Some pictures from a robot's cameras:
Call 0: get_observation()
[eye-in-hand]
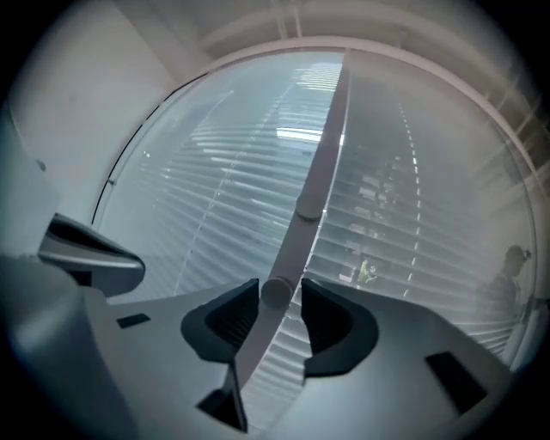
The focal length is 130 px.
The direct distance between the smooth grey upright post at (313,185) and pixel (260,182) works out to 0.10 metres.
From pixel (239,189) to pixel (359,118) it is 0.29 metres.
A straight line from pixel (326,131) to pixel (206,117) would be 0.45 metres long.
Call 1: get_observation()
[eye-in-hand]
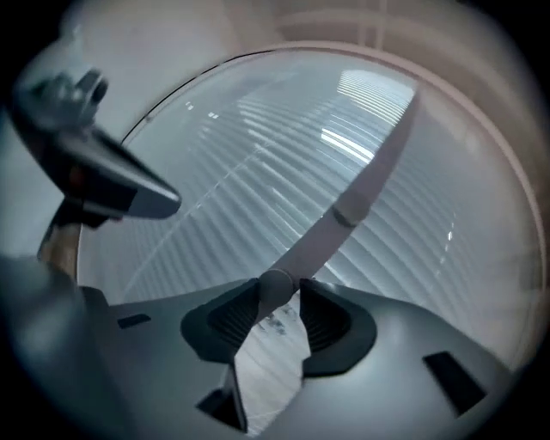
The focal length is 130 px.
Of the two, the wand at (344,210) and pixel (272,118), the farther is pixel (272,118).
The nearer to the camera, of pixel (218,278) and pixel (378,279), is pixel (378,279).
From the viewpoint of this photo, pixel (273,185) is 0.18 metres away.
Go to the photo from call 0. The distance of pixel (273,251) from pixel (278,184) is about 0.10 metres.
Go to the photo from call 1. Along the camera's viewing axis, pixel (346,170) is 0.17 metres out.
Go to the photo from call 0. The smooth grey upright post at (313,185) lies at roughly 0.15 metres from the camera.
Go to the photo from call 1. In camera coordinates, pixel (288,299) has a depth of 0.10 metres.
